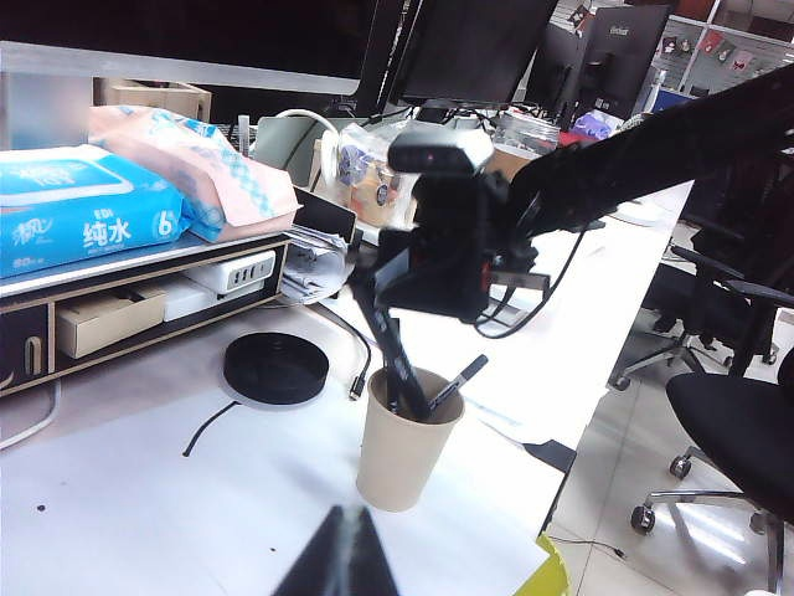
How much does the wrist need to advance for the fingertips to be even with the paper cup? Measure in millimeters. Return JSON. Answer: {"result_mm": 230}
